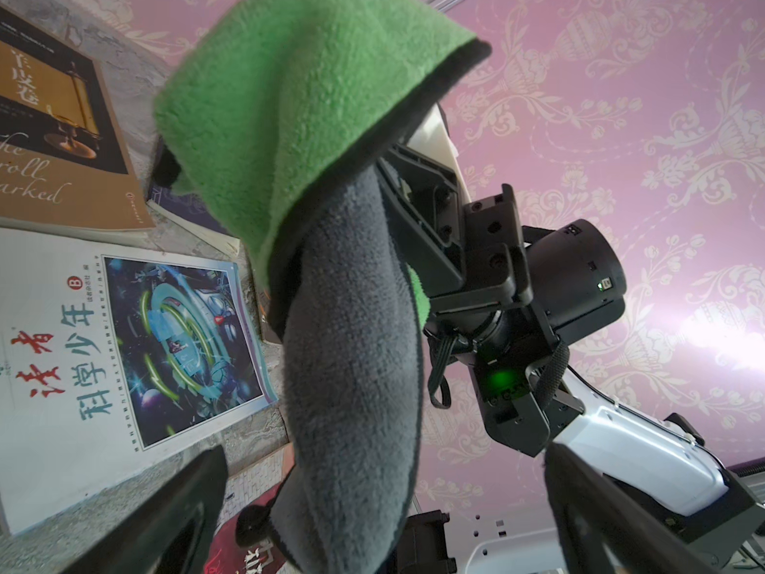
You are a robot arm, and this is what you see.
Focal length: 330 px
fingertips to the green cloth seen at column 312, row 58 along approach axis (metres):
0.038
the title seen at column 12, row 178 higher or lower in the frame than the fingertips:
higher
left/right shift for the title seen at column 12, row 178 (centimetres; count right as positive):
-28.4
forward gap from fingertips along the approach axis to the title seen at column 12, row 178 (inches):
7.5
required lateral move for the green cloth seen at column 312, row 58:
left
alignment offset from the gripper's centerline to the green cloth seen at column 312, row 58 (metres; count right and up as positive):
-0.019, 0.097
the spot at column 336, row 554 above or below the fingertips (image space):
below
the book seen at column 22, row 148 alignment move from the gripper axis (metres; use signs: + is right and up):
-0.293, 0.054
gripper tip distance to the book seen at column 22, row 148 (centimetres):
36.8
